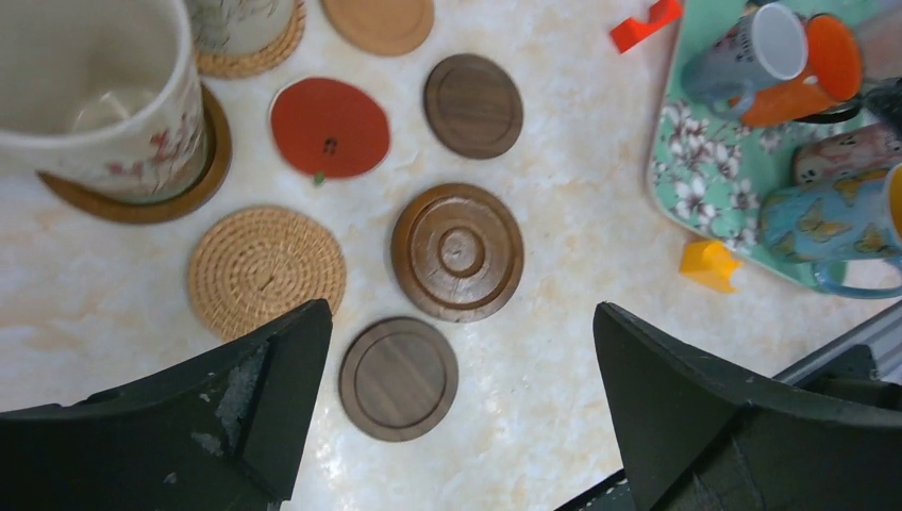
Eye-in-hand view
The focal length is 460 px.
**Question:** Which direction, left or right, would you tug the cup to get it farther from the middle of the image?
**Answer:** right

**Question:** Suppose a fan blew on the cup from the side that faces the centre of the picture. Which way would it get pushed, right or left?
**Answer:** right

